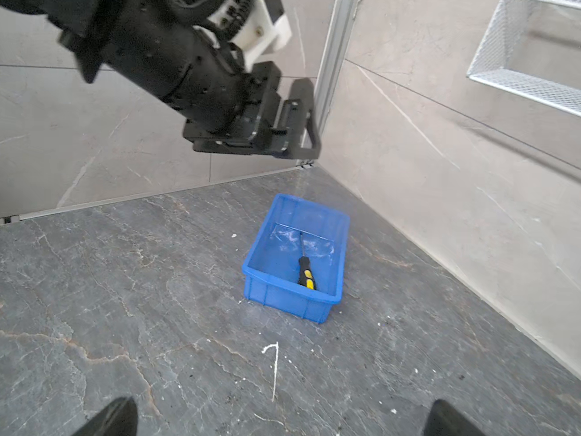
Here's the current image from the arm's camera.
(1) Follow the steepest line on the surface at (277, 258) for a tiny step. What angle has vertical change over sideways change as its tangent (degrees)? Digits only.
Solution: 1
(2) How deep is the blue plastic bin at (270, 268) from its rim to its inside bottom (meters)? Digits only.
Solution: 0.06
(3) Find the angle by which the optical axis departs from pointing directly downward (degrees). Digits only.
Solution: 55
